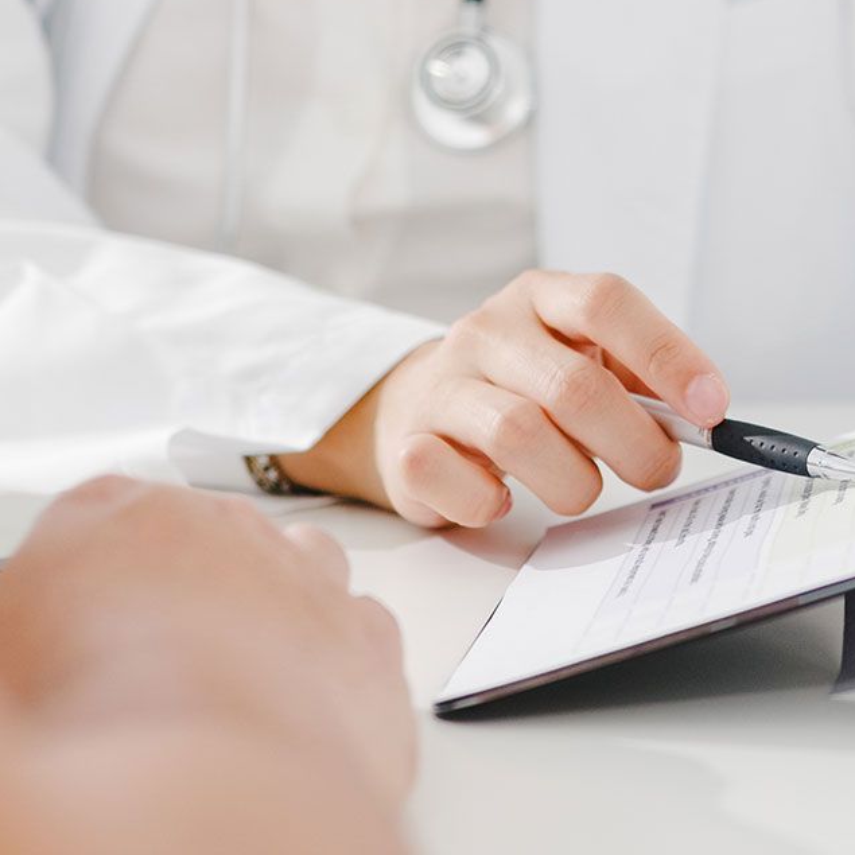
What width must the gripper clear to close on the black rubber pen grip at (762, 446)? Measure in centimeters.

1.2 cm

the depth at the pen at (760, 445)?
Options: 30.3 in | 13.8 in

30.3 in

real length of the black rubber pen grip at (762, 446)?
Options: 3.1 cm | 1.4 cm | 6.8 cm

3.1 cm

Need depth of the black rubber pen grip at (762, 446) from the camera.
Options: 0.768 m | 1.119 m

0.768 m

